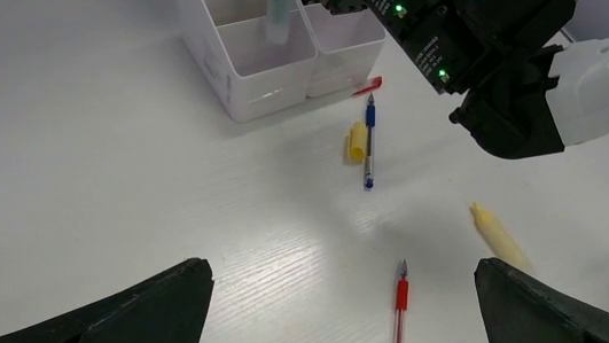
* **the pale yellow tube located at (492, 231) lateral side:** right
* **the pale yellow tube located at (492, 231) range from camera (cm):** 50
